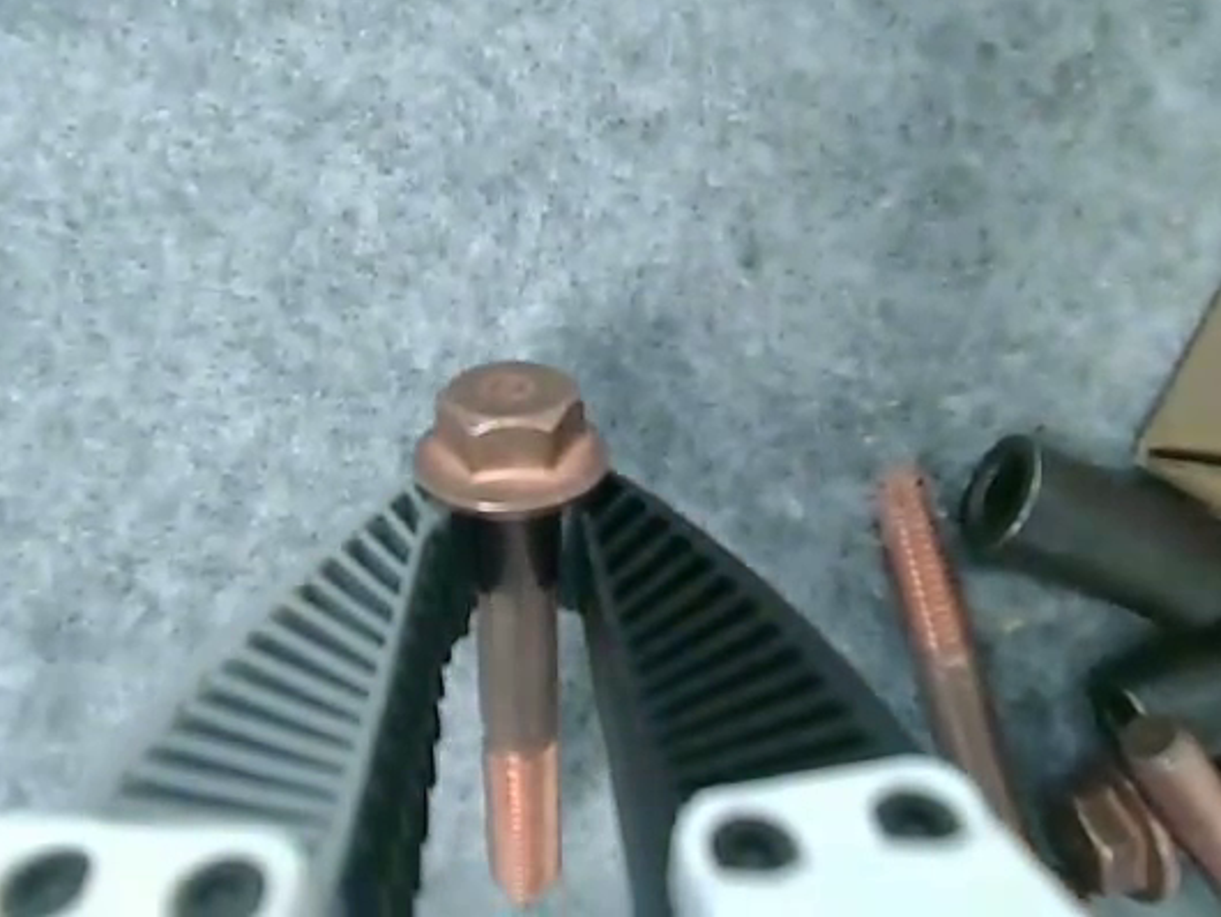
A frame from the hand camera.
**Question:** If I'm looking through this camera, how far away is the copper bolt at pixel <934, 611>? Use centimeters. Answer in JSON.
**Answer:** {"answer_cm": 14.5}

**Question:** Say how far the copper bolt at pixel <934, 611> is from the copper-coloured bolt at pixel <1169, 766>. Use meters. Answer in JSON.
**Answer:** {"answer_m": 0.035}

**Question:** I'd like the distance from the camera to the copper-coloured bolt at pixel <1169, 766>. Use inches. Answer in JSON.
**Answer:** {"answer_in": 5.4}

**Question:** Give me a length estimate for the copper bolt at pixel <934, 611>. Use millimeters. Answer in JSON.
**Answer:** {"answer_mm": 45}

